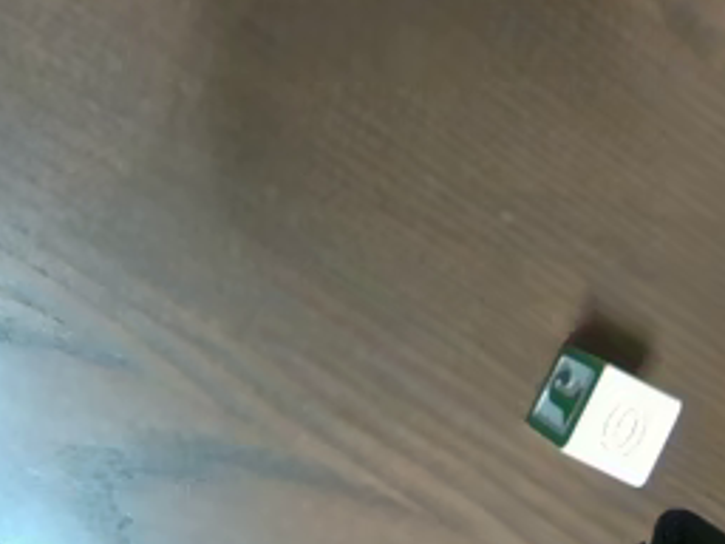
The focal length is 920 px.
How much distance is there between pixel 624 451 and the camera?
0.287 metres

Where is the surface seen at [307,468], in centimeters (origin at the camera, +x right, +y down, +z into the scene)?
(-1.8, 6.2, 29.4)

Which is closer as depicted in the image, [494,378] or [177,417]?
[177,417]

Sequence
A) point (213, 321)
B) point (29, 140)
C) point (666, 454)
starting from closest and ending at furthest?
point (29, 140), point (213, 321), point (666, 454)

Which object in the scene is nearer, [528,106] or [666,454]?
[528,106]

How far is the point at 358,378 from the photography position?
29.5 cm

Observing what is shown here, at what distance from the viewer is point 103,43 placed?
26.2cm

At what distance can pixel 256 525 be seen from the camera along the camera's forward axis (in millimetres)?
292

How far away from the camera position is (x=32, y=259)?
26.4cm

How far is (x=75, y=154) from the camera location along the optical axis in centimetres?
26.4

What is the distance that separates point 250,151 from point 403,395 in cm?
9.2

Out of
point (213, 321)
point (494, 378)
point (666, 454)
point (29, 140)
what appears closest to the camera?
point (29, 140)

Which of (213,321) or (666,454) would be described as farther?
(666,454)

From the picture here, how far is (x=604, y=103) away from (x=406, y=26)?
0.072m

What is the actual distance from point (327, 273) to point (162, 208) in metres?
0.055

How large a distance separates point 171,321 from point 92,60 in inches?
3.18

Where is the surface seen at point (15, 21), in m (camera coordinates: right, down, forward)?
(-0.100, -0.072, 0.255)

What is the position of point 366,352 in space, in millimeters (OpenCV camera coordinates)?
(1, 25, 295)

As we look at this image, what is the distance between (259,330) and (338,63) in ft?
0.281

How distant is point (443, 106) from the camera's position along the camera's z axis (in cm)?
29.2

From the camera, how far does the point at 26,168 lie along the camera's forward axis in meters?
0.260

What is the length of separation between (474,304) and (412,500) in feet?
0.220

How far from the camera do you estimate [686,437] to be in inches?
12.98
